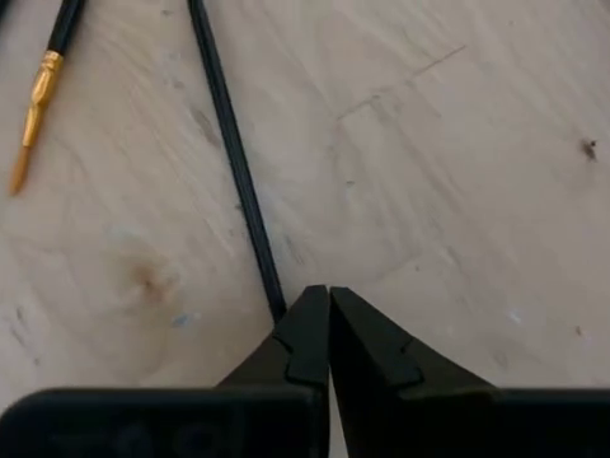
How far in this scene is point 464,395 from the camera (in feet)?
0.133

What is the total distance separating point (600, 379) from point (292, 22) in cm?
13.0

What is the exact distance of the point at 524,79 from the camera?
12.4 cm

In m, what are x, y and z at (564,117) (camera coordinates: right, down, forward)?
(0.075, -0.032, 0.123)

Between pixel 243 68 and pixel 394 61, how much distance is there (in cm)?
4.4

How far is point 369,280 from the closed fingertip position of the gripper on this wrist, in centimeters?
1.3

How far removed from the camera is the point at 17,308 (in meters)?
0.102

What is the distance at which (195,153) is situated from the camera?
112 millimetres

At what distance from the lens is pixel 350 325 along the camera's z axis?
0.081 metres

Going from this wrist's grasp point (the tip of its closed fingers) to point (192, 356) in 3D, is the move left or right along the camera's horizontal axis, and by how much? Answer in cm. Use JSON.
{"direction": "left", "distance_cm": 3.4}

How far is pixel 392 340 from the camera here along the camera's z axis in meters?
0.074

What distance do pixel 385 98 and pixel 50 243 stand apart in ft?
0.329

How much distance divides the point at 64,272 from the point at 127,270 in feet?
0.054

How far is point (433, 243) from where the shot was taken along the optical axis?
4.49 inches

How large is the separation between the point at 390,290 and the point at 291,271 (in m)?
0.027

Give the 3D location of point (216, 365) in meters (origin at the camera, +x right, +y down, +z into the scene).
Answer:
(-0.023, 0.035, 0.104)

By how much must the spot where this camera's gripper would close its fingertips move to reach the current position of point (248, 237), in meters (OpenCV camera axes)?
(-0.020, -0.017, 0.001)

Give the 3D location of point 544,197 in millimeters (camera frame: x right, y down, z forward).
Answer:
(67, -9, 119)

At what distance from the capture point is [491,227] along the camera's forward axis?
0.116 metres

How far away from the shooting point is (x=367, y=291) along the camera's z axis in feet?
0.362

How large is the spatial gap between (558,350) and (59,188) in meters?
0.140

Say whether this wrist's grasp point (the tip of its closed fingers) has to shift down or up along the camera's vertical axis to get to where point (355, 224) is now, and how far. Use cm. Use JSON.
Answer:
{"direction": "up", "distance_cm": 2.0}
